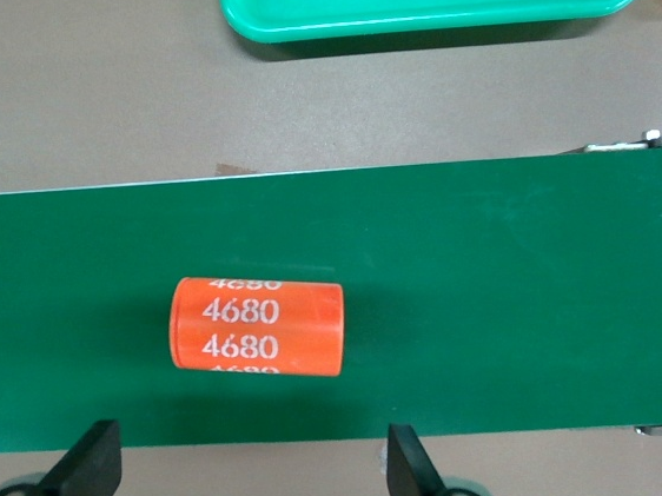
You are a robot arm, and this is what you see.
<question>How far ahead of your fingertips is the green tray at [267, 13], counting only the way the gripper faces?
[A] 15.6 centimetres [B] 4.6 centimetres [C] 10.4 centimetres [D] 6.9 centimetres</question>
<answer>[A] 15.6 centimetres</answer>
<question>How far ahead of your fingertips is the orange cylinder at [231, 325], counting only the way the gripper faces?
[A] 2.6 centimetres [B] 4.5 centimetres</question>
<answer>[B] 4.5 centimetres</answer>
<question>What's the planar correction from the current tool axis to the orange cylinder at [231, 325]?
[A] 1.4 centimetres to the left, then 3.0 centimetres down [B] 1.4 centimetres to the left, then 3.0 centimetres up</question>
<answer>[B] 1.4 centimetres to the left, then 3.0 centimetres up</answer>
